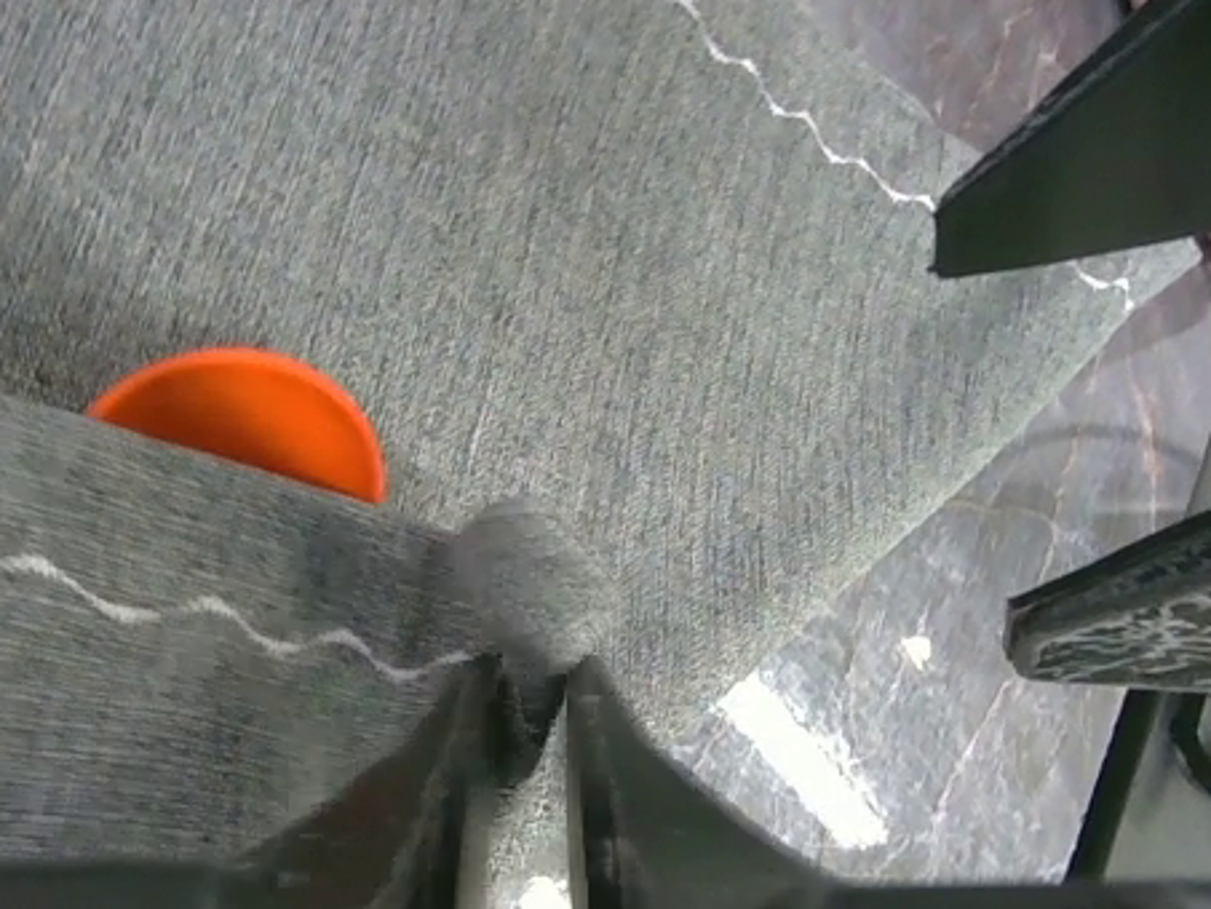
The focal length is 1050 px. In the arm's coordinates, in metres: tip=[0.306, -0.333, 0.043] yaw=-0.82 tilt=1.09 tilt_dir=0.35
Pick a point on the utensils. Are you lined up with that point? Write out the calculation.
Utensils: pixel (244, 415)
Where the gripper would land if lowered straight down: (527, 679)
Gap right in the image ≈ -0.036 m
Gap up in the image ≈ 0.036 m
Image right, in the arm's axes = (cos(yaw), sin(yaw)) = (cos(-0.82), sin(-0.82)) = (0.682, -0.731)
Image up, in the arm's axes = (-sin(yaw), cos(yaw)) = (0.731, 0.682)
Move = gap right · image right + gap up · image up = -0.036 · (0.682, -0.731) + 0.036 · (0.731, 0.682) = (0.002, 0.051) m
New position = tip + move = (0.306, -0.333) + (0.002, 0.051) = (0.308, -0.282) m
Distance to move = √(0.002² + 0.051²) = 0.051 m
Lined up (within 0.02 m)? 0.051 ≥ 0.02, so no
